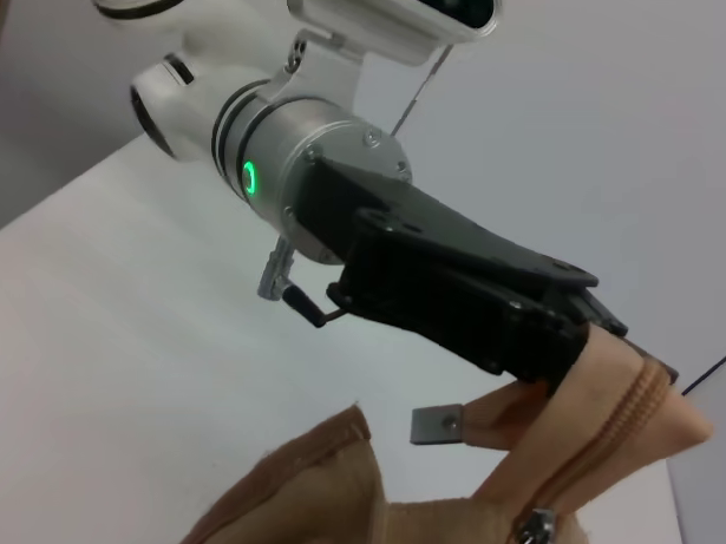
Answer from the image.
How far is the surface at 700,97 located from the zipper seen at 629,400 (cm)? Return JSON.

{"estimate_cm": 51.3}

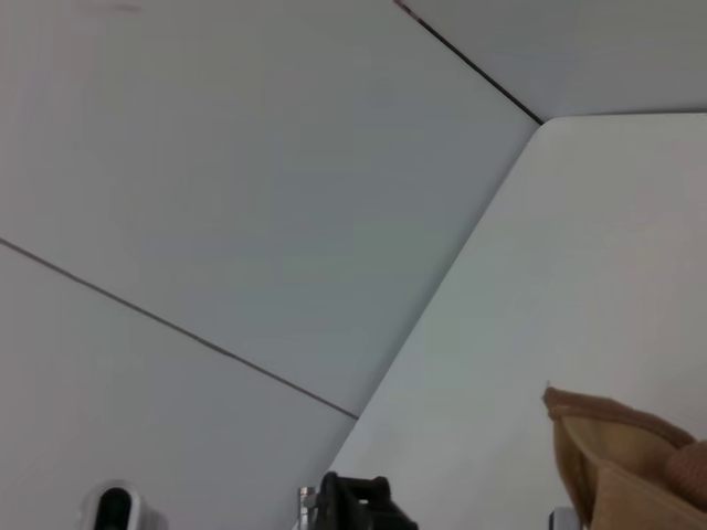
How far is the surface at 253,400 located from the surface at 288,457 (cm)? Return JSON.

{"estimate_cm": 8.2}

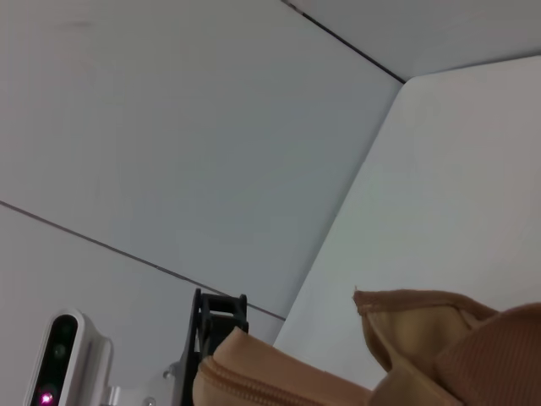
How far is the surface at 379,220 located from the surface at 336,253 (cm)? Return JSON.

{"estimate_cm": 9.0}

